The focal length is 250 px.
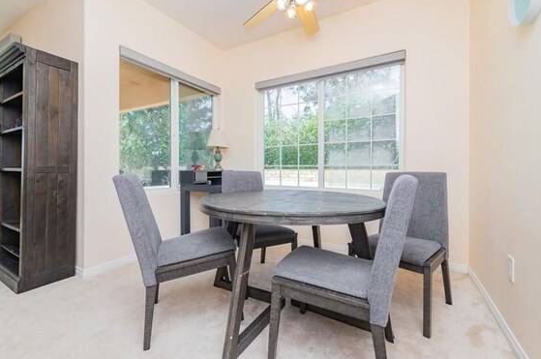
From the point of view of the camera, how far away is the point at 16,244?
233 centimetres

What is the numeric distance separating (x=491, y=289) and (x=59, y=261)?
10.6 ft

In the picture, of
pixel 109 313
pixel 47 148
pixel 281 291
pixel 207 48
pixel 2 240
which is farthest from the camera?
pixel 207 48

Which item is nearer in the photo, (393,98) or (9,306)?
(9,306)

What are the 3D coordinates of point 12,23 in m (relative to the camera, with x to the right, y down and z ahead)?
(-3.15, -1.90, 2.80)

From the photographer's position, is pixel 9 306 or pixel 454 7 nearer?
pixel 9 306

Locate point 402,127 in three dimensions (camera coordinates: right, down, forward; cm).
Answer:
(132, -53, 252)

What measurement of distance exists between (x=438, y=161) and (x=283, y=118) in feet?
5.79

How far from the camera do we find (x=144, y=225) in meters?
1.23

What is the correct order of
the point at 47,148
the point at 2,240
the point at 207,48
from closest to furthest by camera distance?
the point at 47,148 < the point at 2,240 < the point at 207,48

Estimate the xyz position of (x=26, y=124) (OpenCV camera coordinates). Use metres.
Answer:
(-1.87, -0.42, 1.79)

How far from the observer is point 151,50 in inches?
99.5

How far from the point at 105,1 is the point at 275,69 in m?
1.87

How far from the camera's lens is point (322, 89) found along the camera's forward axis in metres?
2.93

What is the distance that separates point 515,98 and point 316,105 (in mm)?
1801

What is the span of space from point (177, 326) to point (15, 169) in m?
1.89

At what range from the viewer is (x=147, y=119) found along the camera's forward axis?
2.64 m

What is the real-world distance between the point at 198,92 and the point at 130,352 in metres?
2.93

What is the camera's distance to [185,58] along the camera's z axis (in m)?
2.93

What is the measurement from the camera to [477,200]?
6.75 ft

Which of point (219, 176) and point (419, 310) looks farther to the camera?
point (219, 176)

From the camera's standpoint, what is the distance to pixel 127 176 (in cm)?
125

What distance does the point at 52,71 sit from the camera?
1.90 metres
